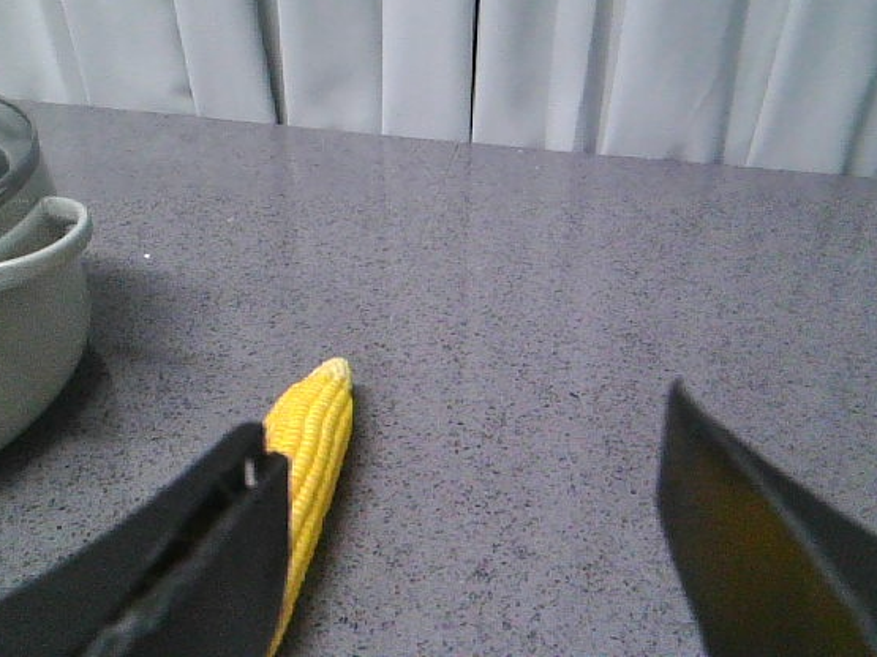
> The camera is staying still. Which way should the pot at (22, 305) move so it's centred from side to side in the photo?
right
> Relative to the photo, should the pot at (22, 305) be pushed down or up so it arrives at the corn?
down
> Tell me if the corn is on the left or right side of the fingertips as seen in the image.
left
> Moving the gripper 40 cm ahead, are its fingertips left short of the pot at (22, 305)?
nope
